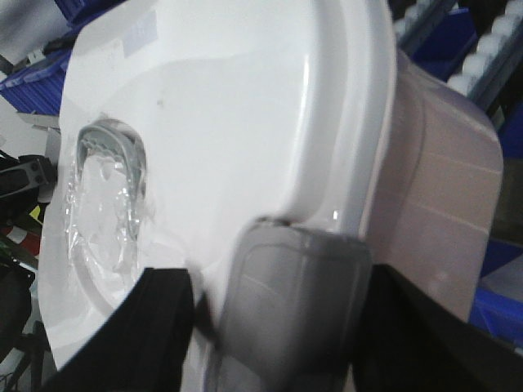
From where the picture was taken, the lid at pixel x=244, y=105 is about 0.12 meters away.
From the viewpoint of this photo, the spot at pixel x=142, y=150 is 0.16 meters away.
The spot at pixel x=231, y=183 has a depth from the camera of 0.12 meters.
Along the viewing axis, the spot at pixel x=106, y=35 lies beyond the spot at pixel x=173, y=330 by 0.14 meters.
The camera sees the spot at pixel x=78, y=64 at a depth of 0.25 meters.
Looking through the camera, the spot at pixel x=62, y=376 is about 0.06 meters away.
